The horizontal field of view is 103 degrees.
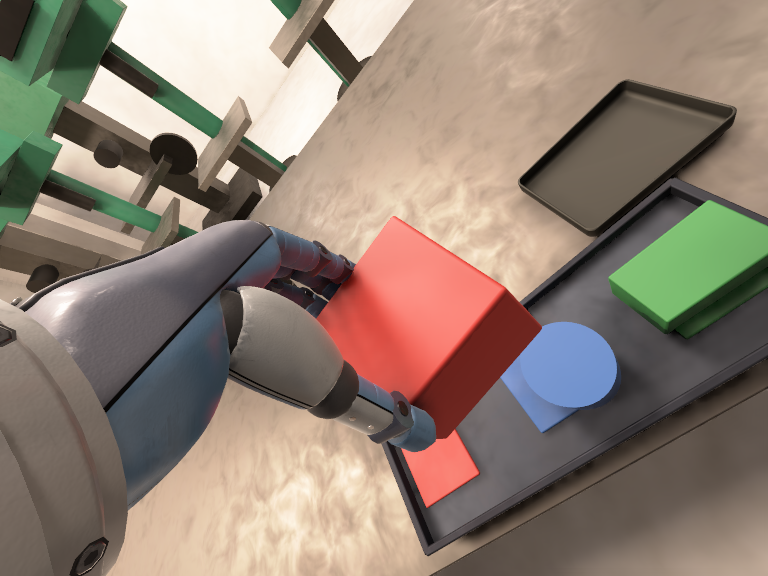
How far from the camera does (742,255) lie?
24.2cm

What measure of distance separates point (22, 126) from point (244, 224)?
3.811 meters

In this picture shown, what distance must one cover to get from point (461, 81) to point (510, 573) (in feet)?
4.733

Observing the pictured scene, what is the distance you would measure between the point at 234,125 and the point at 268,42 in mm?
2776

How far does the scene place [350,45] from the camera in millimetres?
3232

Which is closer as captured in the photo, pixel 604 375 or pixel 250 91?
pixel 604 375

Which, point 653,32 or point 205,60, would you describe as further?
point 205,60

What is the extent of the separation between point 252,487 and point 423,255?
71.8 centimetres

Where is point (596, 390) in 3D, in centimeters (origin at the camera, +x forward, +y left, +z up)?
(26.4, -18.3, -8.8)

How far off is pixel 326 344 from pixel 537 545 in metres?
1.318

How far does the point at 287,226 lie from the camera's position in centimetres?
91.9

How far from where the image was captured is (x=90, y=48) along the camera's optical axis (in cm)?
172.3

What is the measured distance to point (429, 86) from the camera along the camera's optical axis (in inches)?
27.67

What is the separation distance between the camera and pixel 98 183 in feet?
13.772

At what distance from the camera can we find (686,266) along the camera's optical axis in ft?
0.856

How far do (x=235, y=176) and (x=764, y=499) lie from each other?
4612 mm

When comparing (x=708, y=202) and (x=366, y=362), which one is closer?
(x=366, y=362)

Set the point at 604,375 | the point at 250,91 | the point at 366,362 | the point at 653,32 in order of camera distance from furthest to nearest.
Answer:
1. the point at 250,91
2. the point at 653,32
3. the point at 604,375
4. the point at 366,362

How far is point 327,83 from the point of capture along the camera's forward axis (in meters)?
3.288

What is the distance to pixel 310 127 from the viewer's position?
3.193 metres

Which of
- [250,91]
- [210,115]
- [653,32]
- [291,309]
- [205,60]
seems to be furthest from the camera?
[250,91]

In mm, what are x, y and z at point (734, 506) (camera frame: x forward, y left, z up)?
(774, -887, -553)

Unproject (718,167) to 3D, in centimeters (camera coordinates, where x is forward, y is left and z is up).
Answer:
(33.2, -36.3, 13.1)
